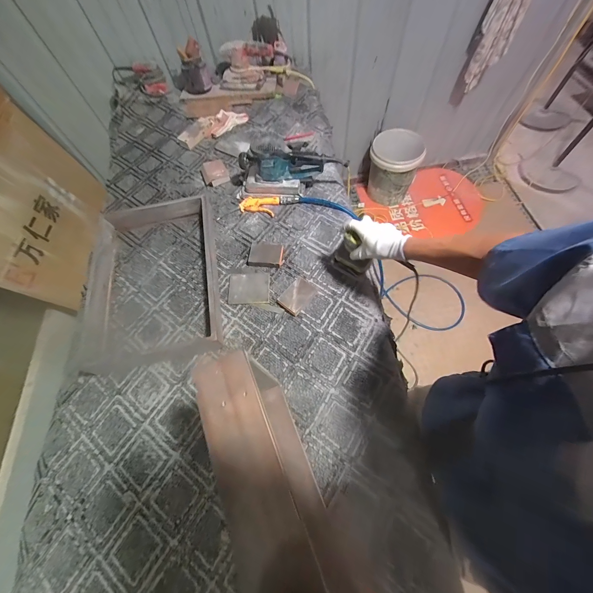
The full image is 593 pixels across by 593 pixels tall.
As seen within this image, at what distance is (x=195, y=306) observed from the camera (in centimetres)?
80.3

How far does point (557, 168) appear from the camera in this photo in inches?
77.93

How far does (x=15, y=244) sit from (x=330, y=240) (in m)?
1.39

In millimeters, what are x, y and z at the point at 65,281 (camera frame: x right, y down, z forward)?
(-1152, -73, 1348)

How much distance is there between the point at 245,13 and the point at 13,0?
2.911 ft

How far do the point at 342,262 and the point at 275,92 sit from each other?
97.4 cm

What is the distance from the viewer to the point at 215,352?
73.7cm

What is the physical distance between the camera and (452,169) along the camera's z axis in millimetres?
1976

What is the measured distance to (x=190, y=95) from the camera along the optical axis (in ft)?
4.03

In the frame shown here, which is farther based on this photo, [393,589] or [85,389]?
[85,389]

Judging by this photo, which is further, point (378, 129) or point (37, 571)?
point (378, 129)

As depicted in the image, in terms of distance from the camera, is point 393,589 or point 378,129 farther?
point 378,129

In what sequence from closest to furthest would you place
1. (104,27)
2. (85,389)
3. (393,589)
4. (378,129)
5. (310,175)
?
(393,589) → (85,389) → (310,175) → (104,27) → (378,129)

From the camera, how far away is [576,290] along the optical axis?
23.6 centimetres

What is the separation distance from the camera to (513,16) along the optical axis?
1223mm

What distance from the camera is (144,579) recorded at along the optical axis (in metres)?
0.54

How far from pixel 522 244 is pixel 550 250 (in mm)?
57

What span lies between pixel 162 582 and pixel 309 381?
0.48 meters

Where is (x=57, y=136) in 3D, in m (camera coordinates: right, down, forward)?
(-1.282, -0.859, 1.448)

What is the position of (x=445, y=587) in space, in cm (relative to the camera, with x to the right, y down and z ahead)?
(28.8, 56.3, 52.2)

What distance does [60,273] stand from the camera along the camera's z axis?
1.33 meters

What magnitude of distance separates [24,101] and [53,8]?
446 mm

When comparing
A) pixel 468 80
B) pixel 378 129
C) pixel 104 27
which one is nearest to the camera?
pixel 104 27
